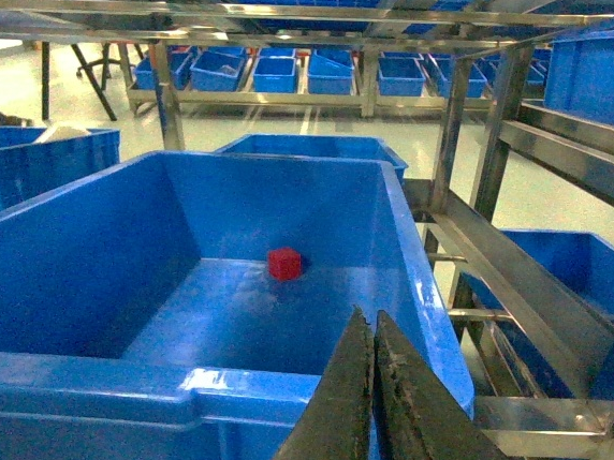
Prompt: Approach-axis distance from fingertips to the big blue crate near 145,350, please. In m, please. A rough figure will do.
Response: 0.25 meters

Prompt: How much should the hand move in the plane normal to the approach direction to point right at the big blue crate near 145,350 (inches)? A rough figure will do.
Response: left by 9 inches; down by 11 inches

